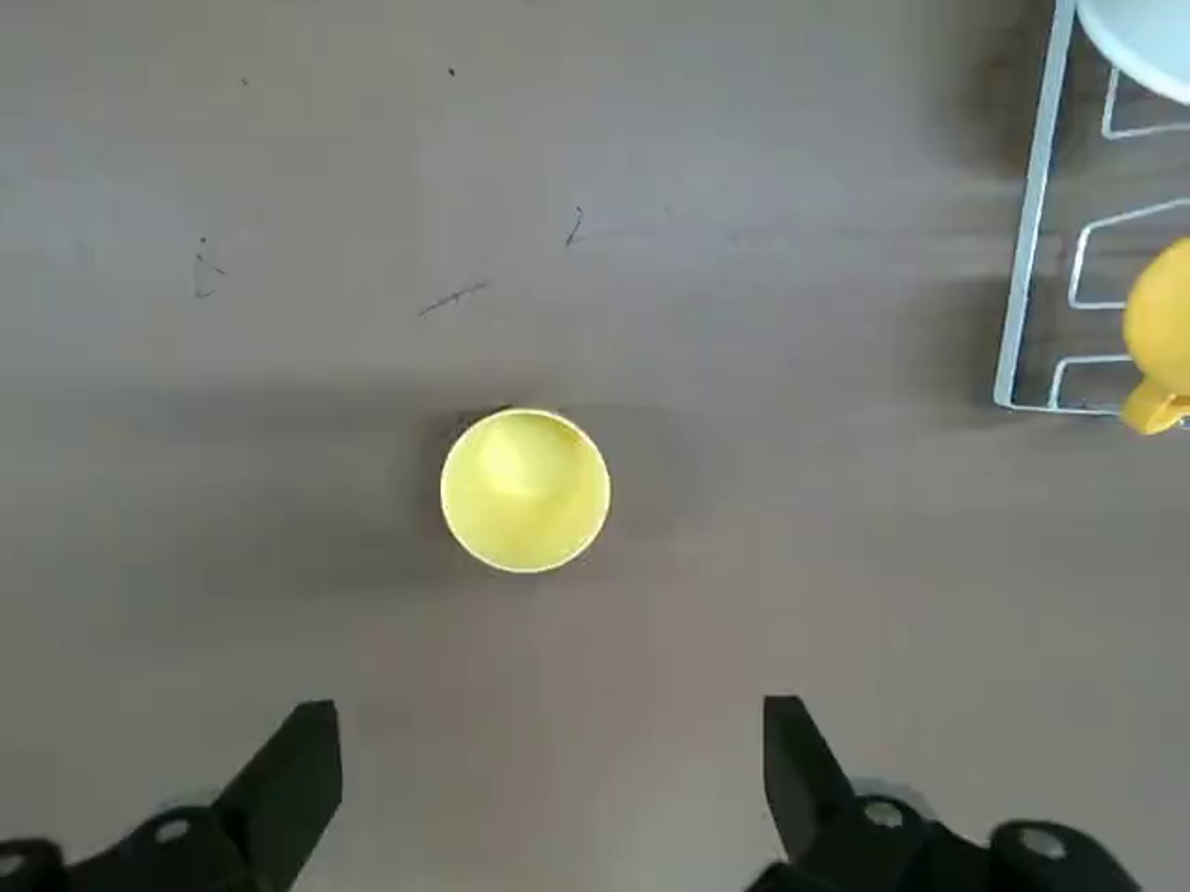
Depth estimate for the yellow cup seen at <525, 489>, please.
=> 15.0 inches from the camera.
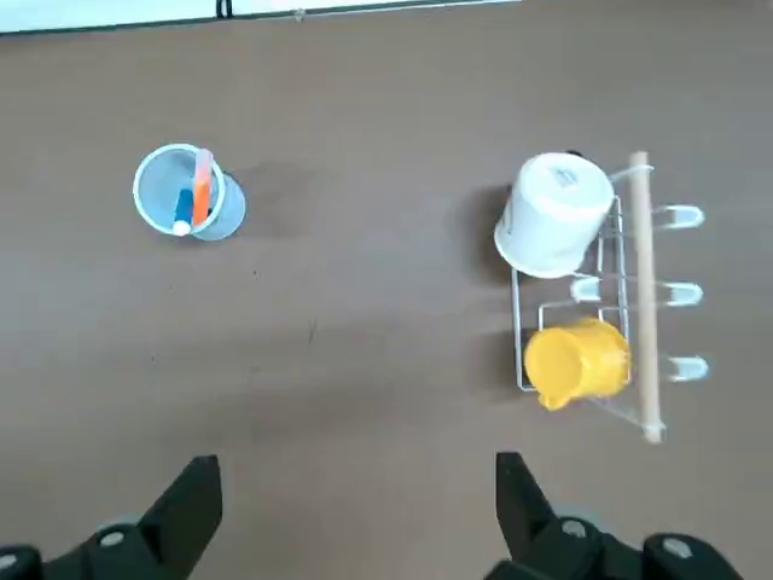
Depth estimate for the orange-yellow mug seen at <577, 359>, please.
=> 16.1 inches from the camera.
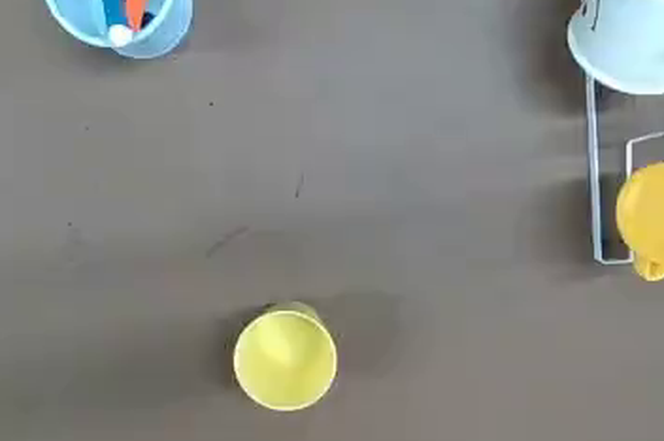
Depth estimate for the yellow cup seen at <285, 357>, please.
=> 23.5 inches from the camera.
